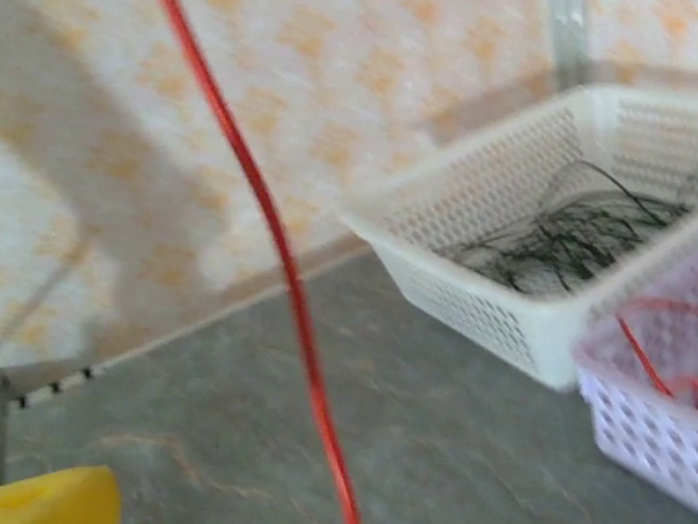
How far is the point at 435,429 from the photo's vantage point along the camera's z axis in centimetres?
43.5

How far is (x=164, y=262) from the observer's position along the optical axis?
68.7 centimetres

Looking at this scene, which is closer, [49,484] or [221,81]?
[49,484]

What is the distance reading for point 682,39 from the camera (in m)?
0.64

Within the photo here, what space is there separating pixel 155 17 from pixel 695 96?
50.6 cm

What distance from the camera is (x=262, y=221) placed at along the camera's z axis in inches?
28.07

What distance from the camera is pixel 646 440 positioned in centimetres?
32.8

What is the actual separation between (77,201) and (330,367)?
0.986 feet

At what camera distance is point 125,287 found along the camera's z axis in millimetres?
681

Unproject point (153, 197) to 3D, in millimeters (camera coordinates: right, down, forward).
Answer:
(-193, -65, 658)

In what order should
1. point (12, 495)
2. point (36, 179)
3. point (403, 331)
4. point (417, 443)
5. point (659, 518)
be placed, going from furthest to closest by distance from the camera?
point (36, 179)
point (403, 331)
point (417, 443)
point (659, 518)
point (12, 495)

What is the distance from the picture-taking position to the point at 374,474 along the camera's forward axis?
0.41 meters

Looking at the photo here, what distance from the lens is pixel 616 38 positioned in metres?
0.72

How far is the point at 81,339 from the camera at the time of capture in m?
0.68

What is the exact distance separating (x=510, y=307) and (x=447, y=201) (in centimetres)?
24.1

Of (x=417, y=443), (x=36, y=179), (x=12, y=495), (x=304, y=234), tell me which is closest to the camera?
(x=12, y=495)

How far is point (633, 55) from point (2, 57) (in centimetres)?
64.3

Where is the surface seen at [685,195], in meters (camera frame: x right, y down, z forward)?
(0.325, -0.065, 0.579)

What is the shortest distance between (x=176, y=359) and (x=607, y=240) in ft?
1.33

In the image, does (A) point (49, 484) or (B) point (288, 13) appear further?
(B) point (288, 13)

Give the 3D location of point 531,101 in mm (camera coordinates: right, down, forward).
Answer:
(236, -208, 800)

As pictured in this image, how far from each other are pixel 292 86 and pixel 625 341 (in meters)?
0.44

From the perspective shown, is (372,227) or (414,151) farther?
(414,151)
